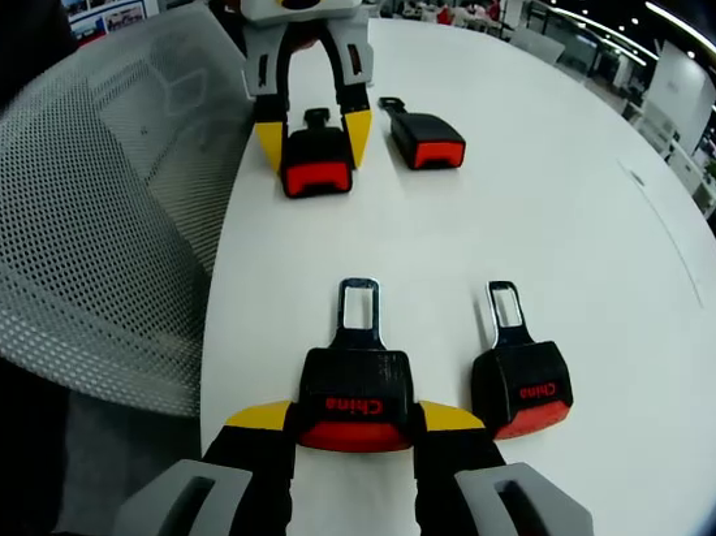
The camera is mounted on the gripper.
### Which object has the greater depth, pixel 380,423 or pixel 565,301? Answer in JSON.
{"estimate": "pixel 565,301"}

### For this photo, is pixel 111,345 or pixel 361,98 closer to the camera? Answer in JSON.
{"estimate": "pixel 111,345"}

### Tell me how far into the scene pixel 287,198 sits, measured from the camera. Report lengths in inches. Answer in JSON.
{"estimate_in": 8.0}

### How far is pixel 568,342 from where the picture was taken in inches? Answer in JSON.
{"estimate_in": 5.5}

